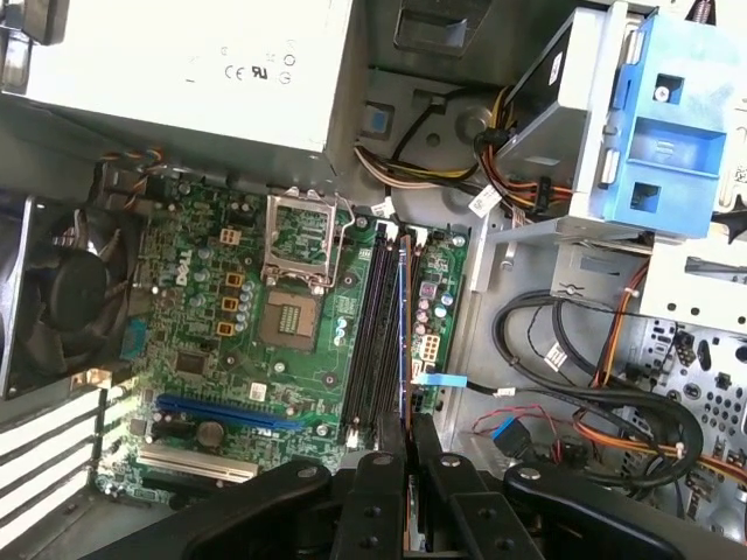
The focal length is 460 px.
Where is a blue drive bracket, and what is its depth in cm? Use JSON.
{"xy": [660, 128], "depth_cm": 18.4}
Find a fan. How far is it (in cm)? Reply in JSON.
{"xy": [64, 292], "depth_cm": 23.2}
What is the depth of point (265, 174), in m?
0.288
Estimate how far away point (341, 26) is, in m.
0.191
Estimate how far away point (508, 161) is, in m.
0.291
